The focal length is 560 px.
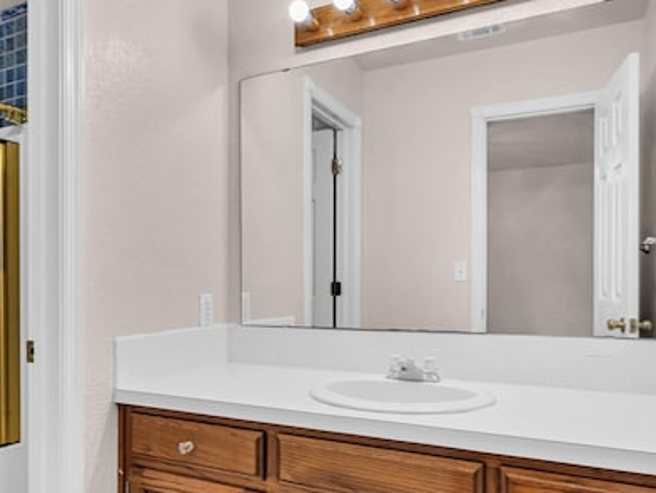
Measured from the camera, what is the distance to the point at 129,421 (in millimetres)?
1553

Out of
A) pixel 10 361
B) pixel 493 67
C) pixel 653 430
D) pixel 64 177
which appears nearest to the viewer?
pixel 653 430

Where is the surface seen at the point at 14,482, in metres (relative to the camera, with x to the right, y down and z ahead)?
(-1.37, 1.02, 2.35)

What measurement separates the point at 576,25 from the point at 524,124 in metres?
0.30

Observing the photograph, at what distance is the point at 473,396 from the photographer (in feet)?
4.74

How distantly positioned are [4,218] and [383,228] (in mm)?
1755

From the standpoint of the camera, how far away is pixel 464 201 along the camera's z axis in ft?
5.87

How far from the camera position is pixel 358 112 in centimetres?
194

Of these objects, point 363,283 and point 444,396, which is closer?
point 444,396

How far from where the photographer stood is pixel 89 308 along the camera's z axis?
1.48m

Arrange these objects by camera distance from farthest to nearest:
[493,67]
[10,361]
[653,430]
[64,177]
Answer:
1. [10,361]
2. [493,67]
3. [64,177]
4. [653,430]

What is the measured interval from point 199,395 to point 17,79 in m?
2.06

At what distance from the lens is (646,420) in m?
1.23

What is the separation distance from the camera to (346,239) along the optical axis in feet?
6.41

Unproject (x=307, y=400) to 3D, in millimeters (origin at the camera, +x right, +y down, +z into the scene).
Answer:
(-52, 386, 1394)

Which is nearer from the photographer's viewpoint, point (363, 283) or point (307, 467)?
point (307, 467)

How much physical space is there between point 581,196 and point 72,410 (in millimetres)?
1529

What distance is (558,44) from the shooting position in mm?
1672

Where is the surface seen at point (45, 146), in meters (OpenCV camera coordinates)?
(-0.76, -0.27, 1.48)

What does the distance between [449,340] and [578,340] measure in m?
0.36

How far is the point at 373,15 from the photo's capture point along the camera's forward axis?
1.90 meters

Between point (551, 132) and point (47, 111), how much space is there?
143cm
